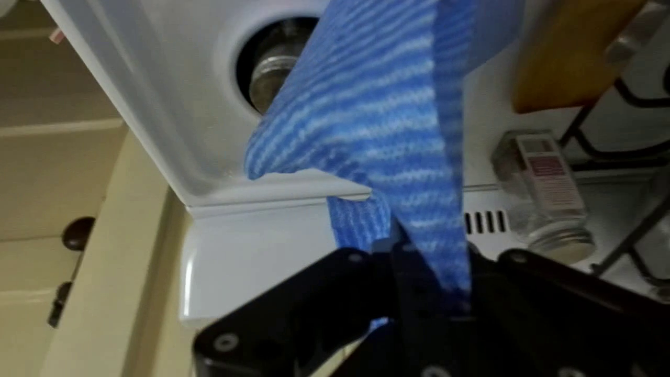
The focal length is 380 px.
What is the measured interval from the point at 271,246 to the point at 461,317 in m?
0.294

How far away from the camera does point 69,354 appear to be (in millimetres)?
398

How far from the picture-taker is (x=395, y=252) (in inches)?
4.93

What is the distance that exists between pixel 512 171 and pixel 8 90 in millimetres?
1008

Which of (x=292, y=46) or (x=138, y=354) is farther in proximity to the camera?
(x=138, y=354)

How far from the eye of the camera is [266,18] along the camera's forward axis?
242mm

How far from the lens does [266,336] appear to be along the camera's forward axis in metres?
0.087

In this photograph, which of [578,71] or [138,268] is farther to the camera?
[138,268]

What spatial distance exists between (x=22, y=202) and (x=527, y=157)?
792mm

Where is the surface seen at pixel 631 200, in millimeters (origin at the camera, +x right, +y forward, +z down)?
(272, 357, 10)

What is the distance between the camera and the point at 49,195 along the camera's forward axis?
67.6cm

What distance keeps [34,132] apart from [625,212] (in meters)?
0.960

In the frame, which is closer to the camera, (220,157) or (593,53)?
(593,53)

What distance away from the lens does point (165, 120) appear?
0.994 ft

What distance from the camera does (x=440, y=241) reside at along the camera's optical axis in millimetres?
111

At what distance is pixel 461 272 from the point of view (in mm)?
106

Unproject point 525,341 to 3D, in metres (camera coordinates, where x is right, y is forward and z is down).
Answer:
(0.038, 0.077, 0.030)

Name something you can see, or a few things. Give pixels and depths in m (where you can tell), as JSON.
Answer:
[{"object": "stove", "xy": [173, 104], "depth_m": 0.296}, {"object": "glass jar", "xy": [549, 193]}, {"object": "fabric", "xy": [377, 120]}]
